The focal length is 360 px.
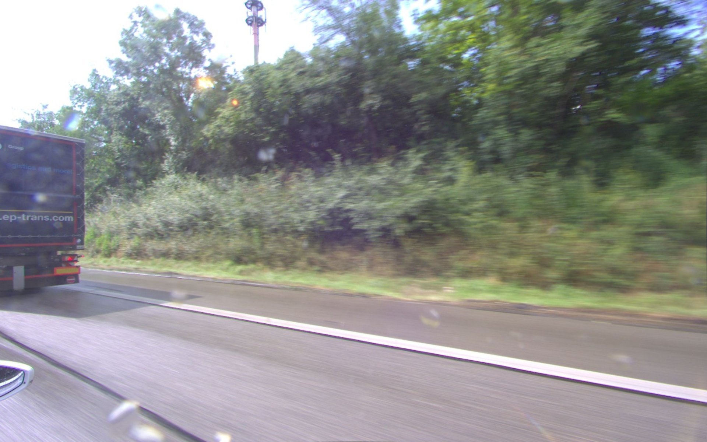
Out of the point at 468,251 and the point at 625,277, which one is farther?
the point at 468,251

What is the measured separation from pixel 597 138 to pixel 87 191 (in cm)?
1594

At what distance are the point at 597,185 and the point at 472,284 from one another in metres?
5.69

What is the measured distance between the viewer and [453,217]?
12.1 metres

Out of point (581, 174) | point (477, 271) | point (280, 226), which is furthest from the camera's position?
point (280, 226)

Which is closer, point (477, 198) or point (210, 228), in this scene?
point (477, 198)

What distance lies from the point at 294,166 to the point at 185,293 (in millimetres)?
12543

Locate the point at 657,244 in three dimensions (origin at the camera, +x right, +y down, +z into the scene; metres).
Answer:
(7.33, 0.38, 8.73)

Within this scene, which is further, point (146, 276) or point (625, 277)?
point (146, 276)

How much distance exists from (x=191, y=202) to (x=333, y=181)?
913cm

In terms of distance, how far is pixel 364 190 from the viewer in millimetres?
13868

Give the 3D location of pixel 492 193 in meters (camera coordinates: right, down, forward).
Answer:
(4.31, -1.04, 11.23)

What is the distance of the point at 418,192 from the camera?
11.5 m

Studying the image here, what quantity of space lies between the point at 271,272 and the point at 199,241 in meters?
5.65

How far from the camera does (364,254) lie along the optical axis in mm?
12713

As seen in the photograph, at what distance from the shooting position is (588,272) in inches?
351

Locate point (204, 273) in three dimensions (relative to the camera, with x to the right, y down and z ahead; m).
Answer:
(-5.70, 1.70, 13.83)

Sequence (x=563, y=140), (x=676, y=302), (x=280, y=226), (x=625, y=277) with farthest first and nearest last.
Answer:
(x=280, y=226) > (x=563, y=140) > (x=625, y=277) > (x=676, y=302)

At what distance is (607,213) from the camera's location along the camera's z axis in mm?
9644

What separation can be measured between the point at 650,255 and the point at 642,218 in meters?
0.98

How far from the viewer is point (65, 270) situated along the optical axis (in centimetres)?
934

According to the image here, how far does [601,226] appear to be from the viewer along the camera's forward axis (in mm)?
9805

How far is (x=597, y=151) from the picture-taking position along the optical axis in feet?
39.9
